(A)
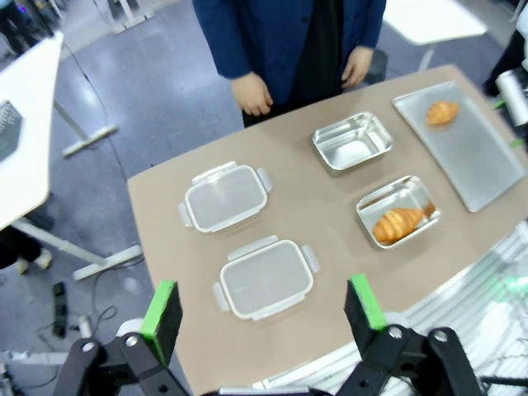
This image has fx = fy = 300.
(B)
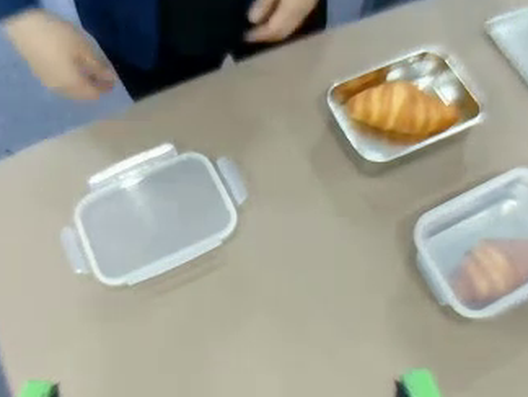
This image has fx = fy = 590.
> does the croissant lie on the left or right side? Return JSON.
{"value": "right"}
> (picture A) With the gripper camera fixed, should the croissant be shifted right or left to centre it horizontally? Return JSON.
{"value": "left"}
